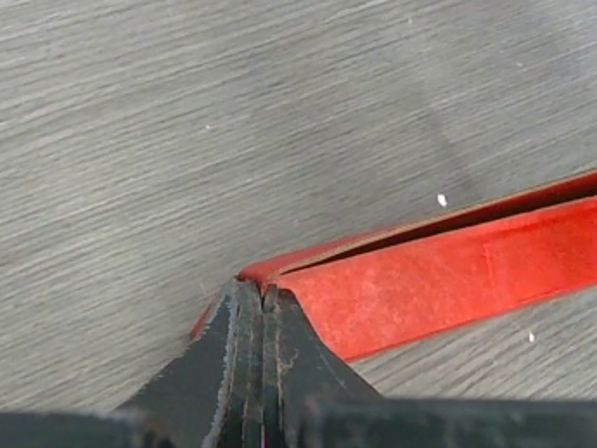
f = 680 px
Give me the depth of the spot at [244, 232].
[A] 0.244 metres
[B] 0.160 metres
A

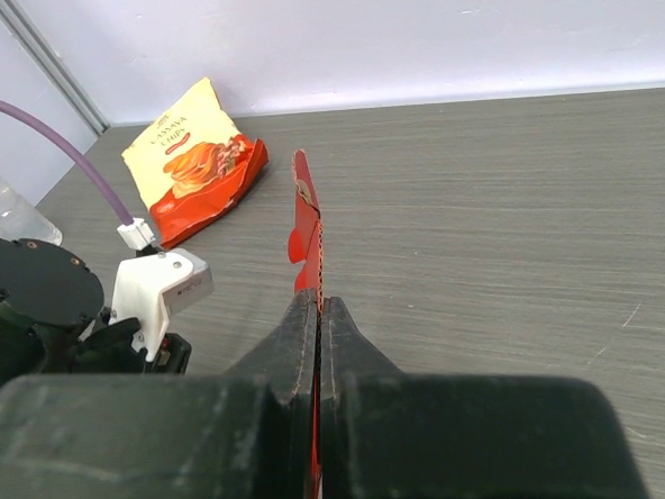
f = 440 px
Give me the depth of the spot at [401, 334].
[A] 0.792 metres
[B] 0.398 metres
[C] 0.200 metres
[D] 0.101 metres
B

